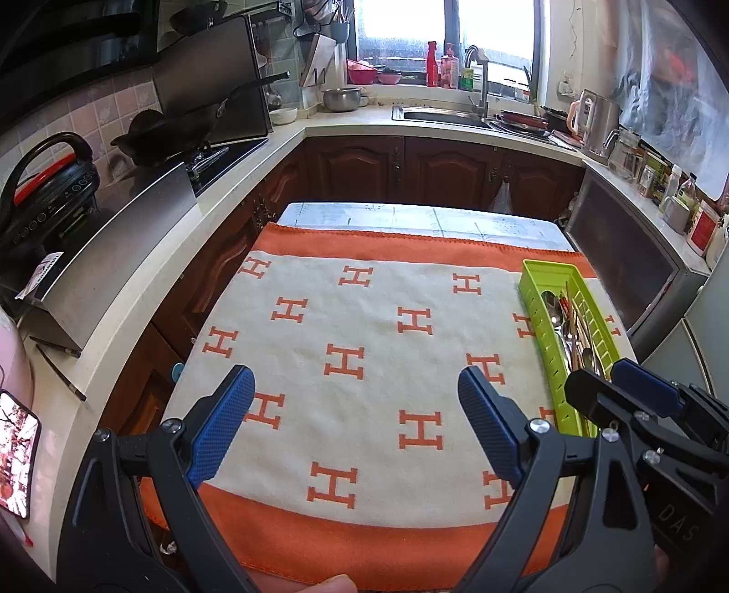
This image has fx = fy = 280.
How far is the point at (x=517, y=418) from me, looking through this camera? ~2.9 inches
What distance separates the point at (x=566, y=127) from the camera? ~34.3 inches
how far away is the point at (x=202, y=229) from the camera in this shot ~15.6 inches
Between the point at (x=133, y=273) and the point at (x=566, y=127), how far is it? ~62.4 inches
Which is farther from the spot the photo was taken from, the point at (x=133, y=273) or the point at (x=422, y=91)? the point at (x=422, y=91)
What distance is the point at (x=312, y=515) from the camera at? ~7.5 inches
distance the point at (x=474, y=84) and the point at (x=422, y=91) ~10.8 inches
Does the point at (x=474, y=84) fall at a range of less than 25 inches from the camera? nope
